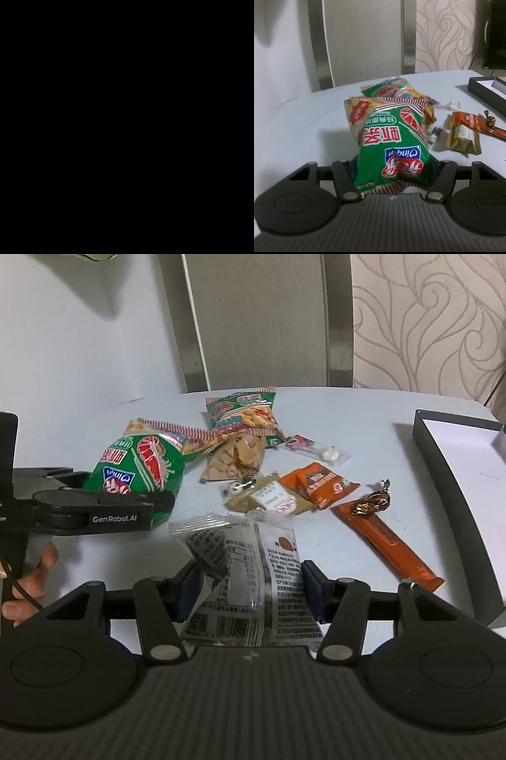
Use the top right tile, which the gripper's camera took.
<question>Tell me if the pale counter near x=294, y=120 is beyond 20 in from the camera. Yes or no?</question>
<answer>No.</answer>
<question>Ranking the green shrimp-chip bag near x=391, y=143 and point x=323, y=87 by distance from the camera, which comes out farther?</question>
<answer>I think point x=323, y=87.</answer>
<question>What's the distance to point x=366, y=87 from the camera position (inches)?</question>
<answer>It's roughly 12.6 in from the lens.</answer>
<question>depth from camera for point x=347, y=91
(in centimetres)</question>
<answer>It's about 40.5 cm away.</answer>
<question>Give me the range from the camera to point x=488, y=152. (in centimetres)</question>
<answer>About 19.3 cm.</answer>
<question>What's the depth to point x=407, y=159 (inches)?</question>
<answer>Depth: 4.4 in.</answer>
